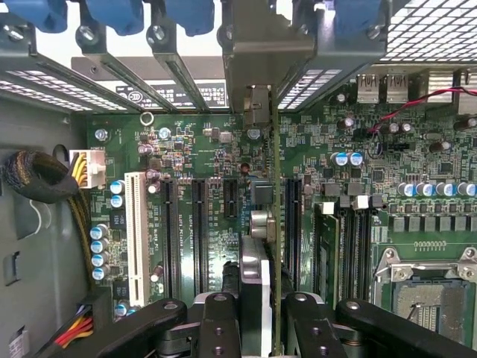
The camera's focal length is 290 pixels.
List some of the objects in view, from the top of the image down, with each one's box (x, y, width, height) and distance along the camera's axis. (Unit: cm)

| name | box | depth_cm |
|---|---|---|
| red wire | [368, 88, 109, 45] | 17.2 |
| green computer motherboard | [88, 103, 389, 244] | 19.7 |
| white power connector | [69, 150, 37, 39] | 17.6 |
| black braided cable | [1, 151, 93, 136] | 13.7 |
| red wire | [55, 318, 37, 27] | 15.8 |

